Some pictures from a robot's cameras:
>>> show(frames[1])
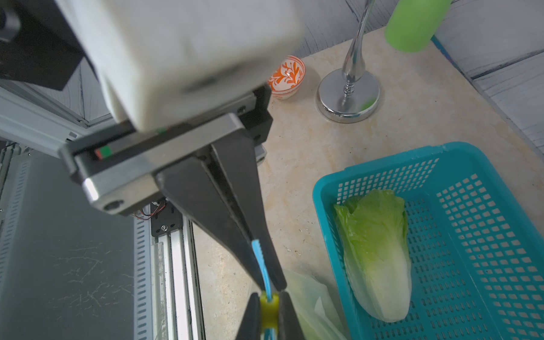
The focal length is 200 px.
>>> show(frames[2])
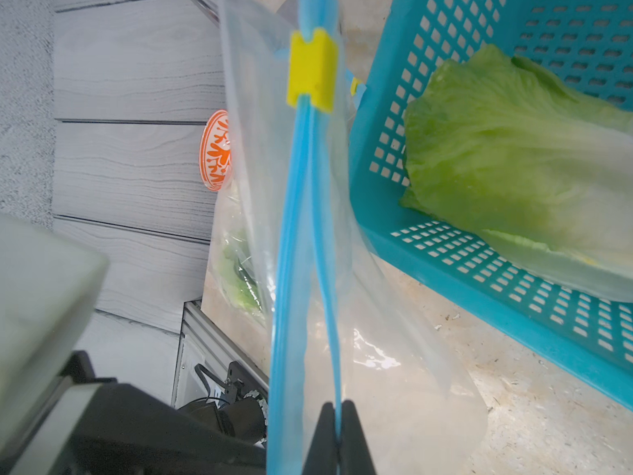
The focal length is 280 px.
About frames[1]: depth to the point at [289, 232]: 401 mm.
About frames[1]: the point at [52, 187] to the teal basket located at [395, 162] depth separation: 215 mm.
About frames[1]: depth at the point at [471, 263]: 323 mm.
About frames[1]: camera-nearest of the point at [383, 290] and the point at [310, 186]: The point at [383, 290].
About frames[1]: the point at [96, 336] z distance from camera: 378 mm.
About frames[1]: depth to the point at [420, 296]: 327 mm.
